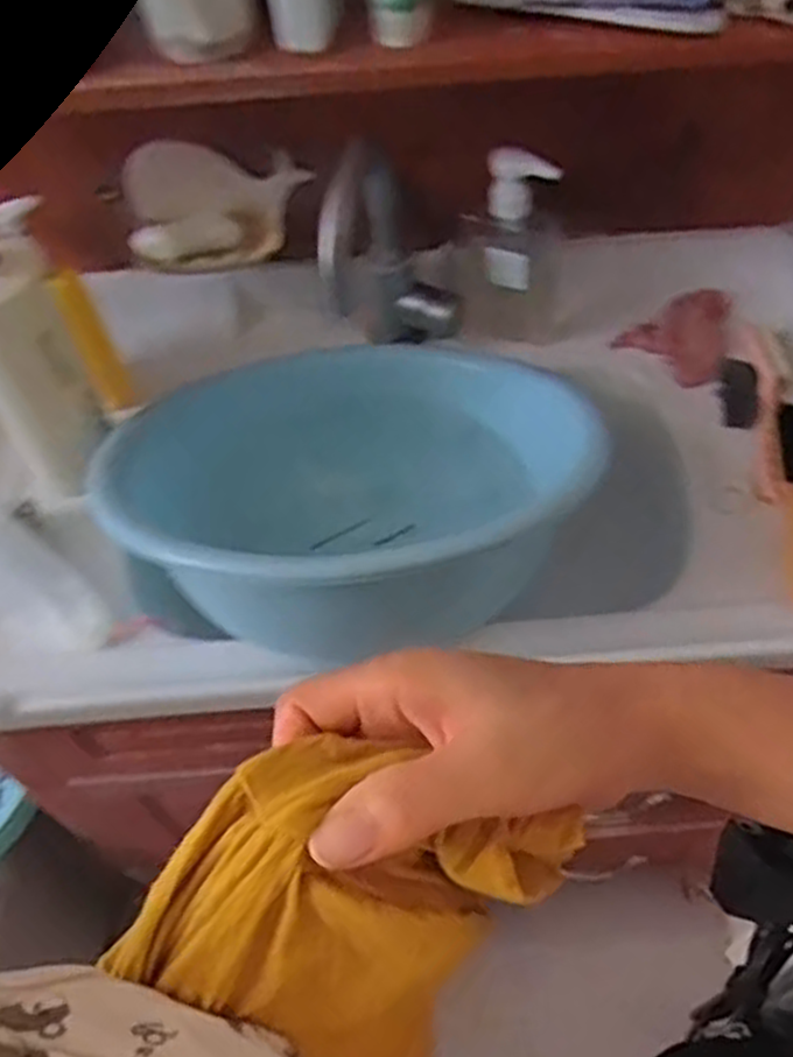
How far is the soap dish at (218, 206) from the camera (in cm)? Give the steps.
Edges: (121, 180), (313, 180)
Actual span ≈ 16.8 cm
Span in the image = 313 − 121 = 192 px
Focal length ≈ 900 px
Distance = focal length × actual span ÷ span in the image = 900 × 16.8 ÷ 192 = 78.8 cm
